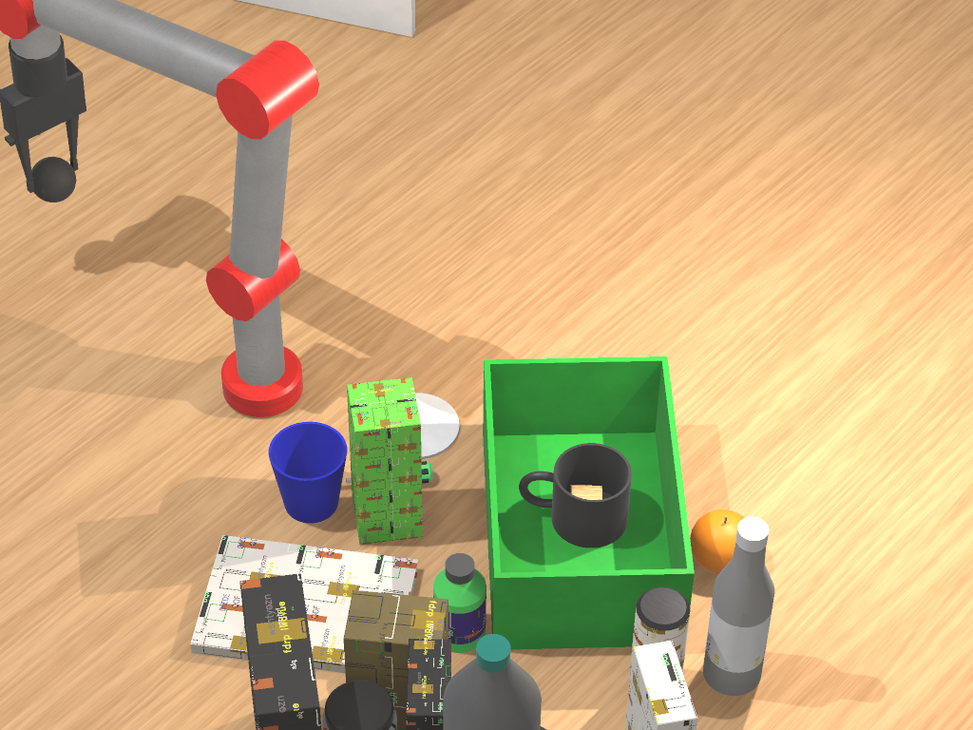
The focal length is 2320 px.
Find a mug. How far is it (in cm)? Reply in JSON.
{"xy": [581, 512], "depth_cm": 244.8}
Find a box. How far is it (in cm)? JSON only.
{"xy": [385, 460], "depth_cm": 239.8}
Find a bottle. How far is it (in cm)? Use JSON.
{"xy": [740, 614], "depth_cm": 226.4}
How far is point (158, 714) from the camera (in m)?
2.339
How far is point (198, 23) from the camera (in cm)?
310.3
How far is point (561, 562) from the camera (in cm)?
247.5
